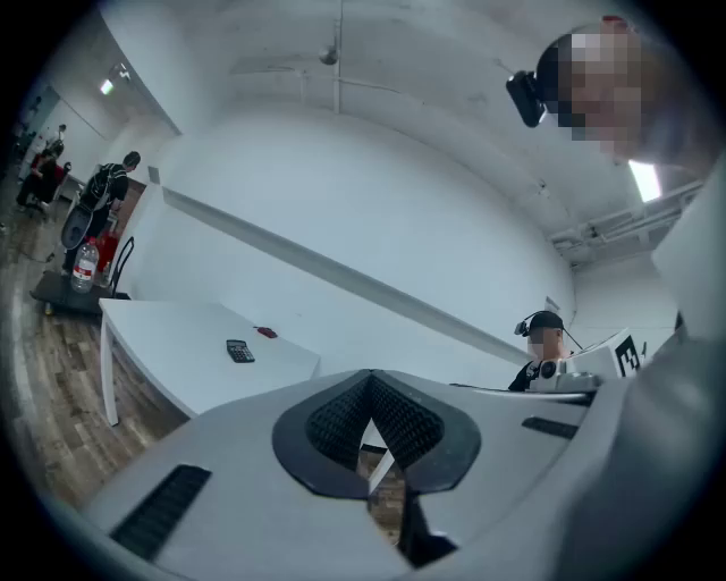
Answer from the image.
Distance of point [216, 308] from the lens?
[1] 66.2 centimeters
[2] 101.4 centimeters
[2] 101.4 centimeters
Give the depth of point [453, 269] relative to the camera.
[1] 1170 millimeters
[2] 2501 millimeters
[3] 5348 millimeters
[1] 1170 millimeters
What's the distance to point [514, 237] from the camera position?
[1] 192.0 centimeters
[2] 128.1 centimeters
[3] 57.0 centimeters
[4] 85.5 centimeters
[2] 128.1 centimeters
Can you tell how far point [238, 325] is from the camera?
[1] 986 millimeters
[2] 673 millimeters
[1] 986 millimeters
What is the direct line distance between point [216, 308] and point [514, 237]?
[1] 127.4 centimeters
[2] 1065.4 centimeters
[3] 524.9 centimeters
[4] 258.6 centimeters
[4] 258.6 centimeters
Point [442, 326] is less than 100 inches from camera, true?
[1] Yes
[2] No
[1] Yes
